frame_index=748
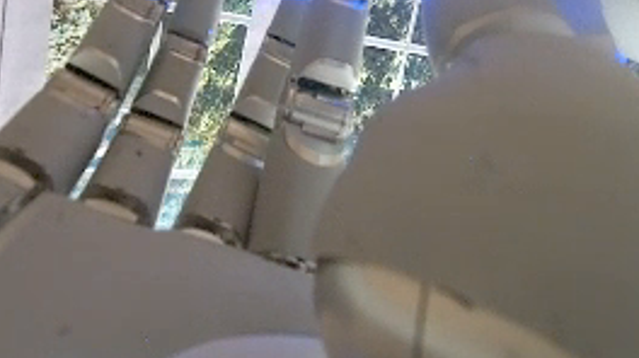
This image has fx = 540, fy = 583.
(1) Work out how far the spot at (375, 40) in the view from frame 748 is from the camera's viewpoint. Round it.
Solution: 79 centimeters.
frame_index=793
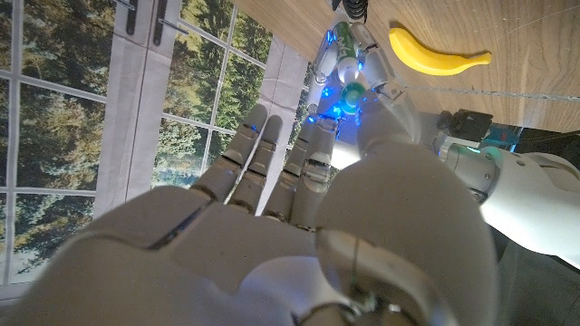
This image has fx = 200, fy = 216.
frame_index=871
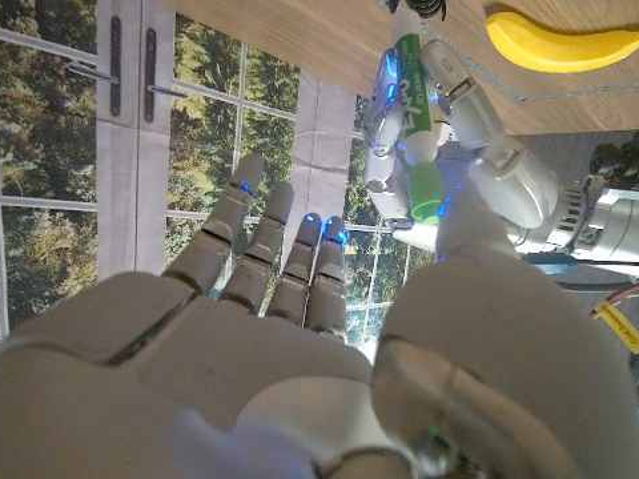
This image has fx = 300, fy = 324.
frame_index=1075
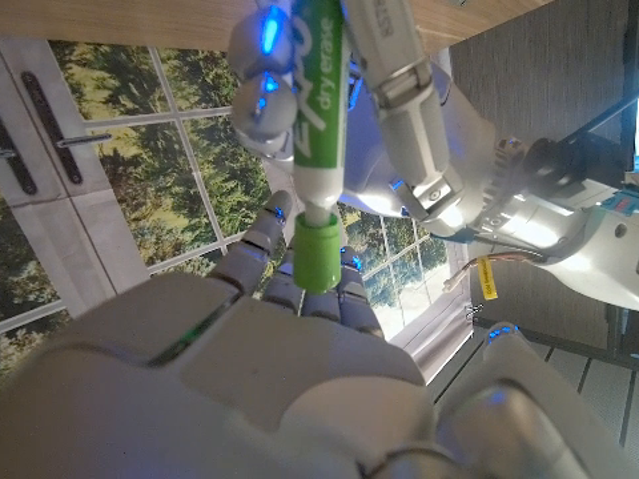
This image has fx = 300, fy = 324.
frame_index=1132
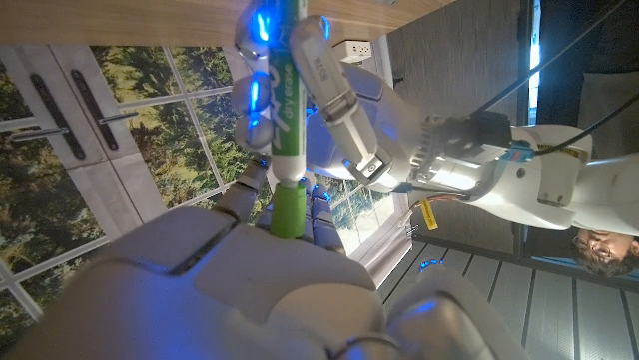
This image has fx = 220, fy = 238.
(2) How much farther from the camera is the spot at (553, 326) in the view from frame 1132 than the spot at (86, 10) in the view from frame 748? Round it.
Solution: 88 centimeters.
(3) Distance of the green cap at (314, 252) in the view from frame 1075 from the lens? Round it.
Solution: 10 centimeters.
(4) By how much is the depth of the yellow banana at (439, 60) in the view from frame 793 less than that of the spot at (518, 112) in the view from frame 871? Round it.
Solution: 23 centimeters.
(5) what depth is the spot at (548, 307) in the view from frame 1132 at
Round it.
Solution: 150 centimeters.
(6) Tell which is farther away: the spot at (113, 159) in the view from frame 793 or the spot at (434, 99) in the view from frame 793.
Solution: The spot at (434, 99) in the view from frame 793.
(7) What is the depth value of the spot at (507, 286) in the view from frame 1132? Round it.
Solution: 168 centimeters.
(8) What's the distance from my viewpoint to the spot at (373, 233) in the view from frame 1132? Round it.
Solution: 101 centimeters.
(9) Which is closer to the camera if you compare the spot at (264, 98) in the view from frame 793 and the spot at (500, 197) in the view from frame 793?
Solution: The spot at (500, 197) in the view from frame 793.
